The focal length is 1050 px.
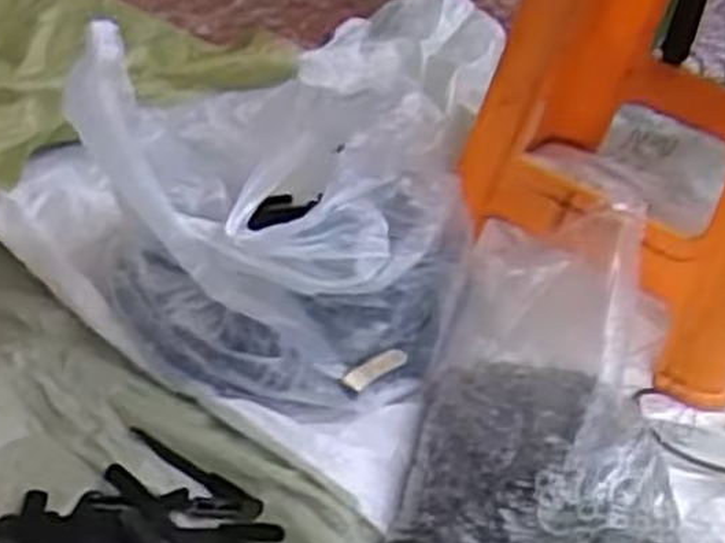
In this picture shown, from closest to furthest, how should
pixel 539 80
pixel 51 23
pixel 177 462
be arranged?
pixel 177 462 < pixel 539 80 < pixel 51 23

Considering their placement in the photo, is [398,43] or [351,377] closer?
[351,377]

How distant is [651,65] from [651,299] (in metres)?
0.402

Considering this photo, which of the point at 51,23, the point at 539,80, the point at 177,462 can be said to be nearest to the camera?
the point at 177,462

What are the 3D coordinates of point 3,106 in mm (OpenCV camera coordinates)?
(-399, -183, 1154)

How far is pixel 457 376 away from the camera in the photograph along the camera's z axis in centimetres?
96.9

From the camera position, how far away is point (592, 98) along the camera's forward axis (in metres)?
1.389

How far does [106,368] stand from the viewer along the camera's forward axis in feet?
3.076

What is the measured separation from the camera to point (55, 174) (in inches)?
43.76

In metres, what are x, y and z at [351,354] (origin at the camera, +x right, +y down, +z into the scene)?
(-0.010, 0.073, 0.928)

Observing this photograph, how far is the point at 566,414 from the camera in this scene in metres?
0.895

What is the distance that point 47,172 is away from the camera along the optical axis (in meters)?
1.117

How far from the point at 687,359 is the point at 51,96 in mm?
738

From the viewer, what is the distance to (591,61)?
1.302 metres

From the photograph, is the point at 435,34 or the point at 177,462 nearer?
the point at 177,462

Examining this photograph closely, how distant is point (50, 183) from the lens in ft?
3.631

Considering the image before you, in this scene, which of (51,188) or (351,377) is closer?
(351,377)

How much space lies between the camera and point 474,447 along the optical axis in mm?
868

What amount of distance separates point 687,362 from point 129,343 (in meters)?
0.549

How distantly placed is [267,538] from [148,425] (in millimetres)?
151

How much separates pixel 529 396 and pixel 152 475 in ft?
1.104

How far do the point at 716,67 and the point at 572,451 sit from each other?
3.749 ft

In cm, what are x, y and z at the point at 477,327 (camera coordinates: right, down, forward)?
(11.2, 5.4, 102.2)
